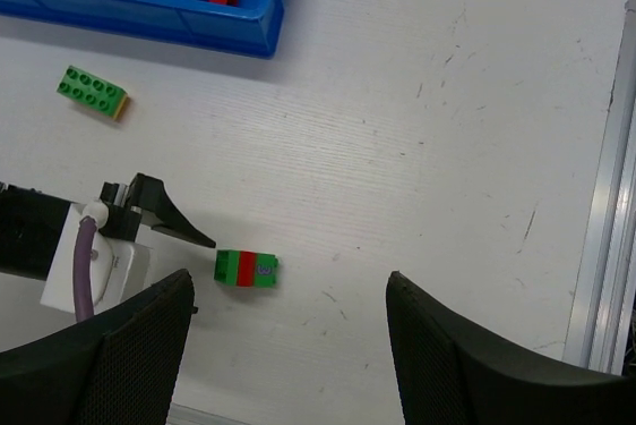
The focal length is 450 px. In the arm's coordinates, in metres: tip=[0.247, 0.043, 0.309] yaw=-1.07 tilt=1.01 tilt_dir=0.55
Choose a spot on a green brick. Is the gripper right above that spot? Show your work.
Green brick: pixel (86, 88)
Going straight down, the gripper lands at: (325, 282)
Gap right in the picture ≈ -0.245 m
Gap up in the picture ≈ 0.196 m
Picture right, in the arm's axes = (cos(yaw), sin(yaw)) = (cos(-1.07), sin(-1.07)) = (0.480, -0.877)
Picture up, in the arm's axes = (-sin(yaw), cos(yaw)) = (0.877, 0.480)
Move = gap right × picture right + gap up × picture up = -0.245 × (0.480, -0.877) + 0.196 × (0.877, 0.480) = (0.054, 0.309) m
Goal = tip + move = (0.247, 0.043) + (0.054, 0.309) = (0.301, 0.352) m
Length of the move = √(0.054² + 0.309²) = 0.314 m
Lined up (within 0.02 m)? 0.314 ≥ 0.02, so no
